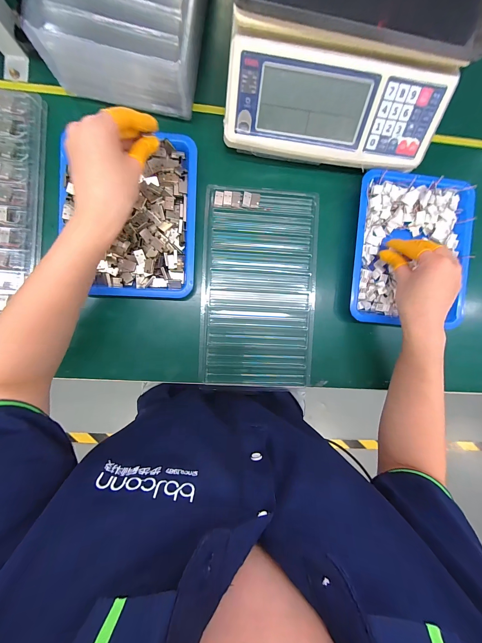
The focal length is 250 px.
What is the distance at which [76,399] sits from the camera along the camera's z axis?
1.613 ft

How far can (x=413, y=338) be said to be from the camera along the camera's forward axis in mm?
308

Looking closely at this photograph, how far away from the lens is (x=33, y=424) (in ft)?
0.739

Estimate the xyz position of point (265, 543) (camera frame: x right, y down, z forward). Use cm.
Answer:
(1.6, 14.5, 16.3)

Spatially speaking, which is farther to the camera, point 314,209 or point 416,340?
point 314,209

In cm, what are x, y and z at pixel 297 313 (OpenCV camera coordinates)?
(8.5, -1.1, 37.4)

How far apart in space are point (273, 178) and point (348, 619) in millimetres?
440

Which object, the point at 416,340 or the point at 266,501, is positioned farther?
the point at 416,340

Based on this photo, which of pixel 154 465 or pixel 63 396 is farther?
pixel 63 396

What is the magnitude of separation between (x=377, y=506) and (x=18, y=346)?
1.258ft

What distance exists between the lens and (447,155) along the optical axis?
0.453 m

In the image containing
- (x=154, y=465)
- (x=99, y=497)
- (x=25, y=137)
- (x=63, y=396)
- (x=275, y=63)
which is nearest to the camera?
(x=99, y=497)

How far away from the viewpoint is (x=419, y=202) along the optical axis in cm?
36.6

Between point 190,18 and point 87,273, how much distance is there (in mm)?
316

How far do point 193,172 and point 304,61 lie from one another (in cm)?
17.9

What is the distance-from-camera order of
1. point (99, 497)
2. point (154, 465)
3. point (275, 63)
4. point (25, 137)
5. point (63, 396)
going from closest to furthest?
point (99, 497) → point (154, 465) → point (275, 63) → point (25, 137) → point (63, 396)

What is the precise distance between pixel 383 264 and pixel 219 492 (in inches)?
14.43

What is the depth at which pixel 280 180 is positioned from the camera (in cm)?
37.2

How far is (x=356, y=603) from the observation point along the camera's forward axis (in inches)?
4.91

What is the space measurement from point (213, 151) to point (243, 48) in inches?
4.32

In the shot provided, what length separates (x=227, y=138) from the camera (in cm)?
33.0

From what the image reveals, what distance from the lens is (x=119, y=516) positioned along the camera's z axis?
172 millimetres

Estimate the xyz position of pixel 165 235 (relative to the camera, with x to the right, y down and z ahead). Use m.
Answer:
(-0.101, -0.115, 0.334)
